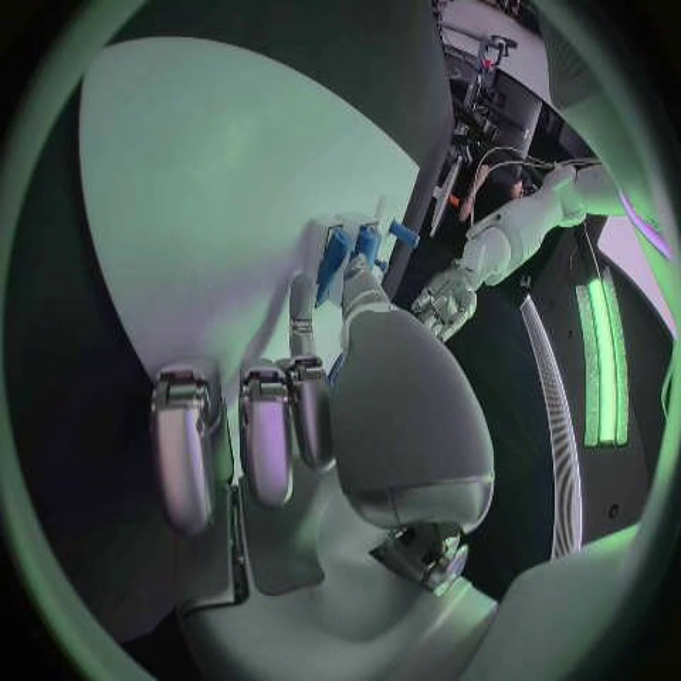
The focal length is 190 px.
Camera-to-board @ (197, 213) range (inches)? Return JSON.
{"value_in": 2}
What's the camera depth reading for the point at (267, 175) (inches)? Return JSON.
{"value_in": 3}
Please report the distance between the lens and the point at (470, 329). Measure in inches. Return JSON.
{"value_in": 61}
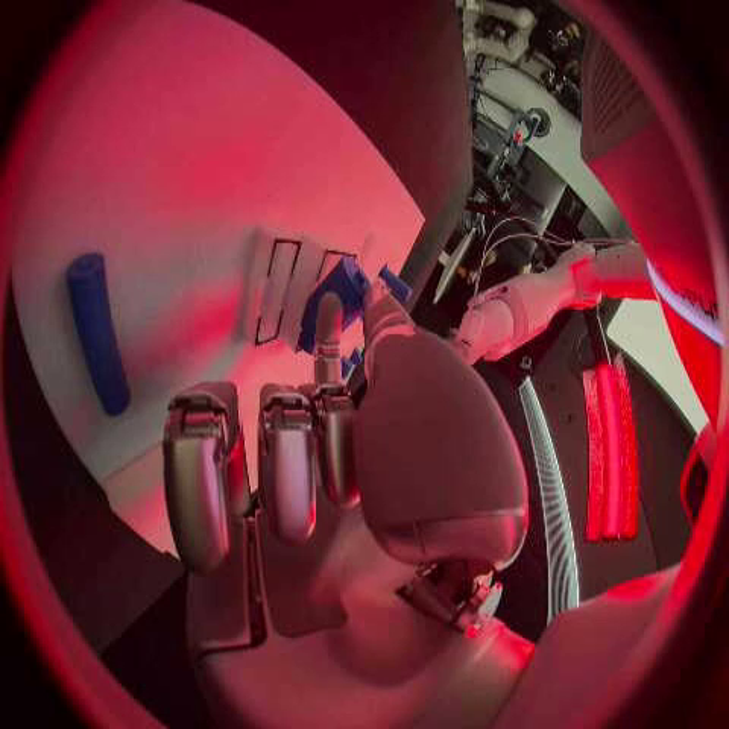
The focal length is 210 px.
Camera-to-point at (526, 292) range (inches)? Return JSON.
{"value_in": 14}
What's the camera depth reading for the point at (239, 299) (inches)? Return JSON.
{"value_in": 4}
Please report the distance between the lens and the point at (468, 169). Measure in inches. Return JSON.
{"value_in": 14}
